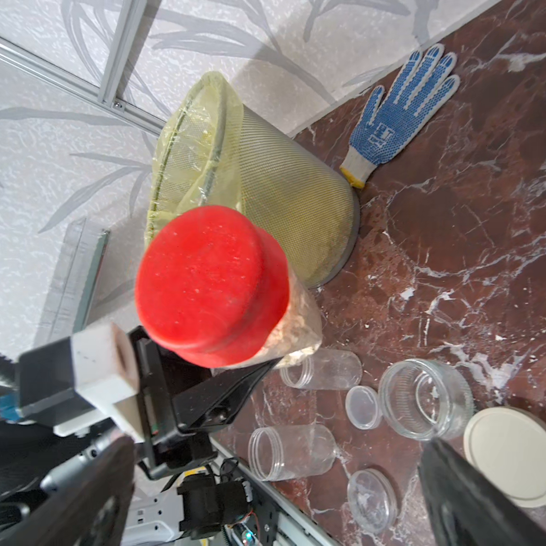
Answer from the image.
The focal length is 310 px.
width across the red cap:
69 millimetres
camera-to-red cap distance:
130 millimetres
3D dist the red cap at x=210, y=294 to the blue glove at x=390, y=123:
499 millimetres
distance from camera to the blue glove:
508 millimetres
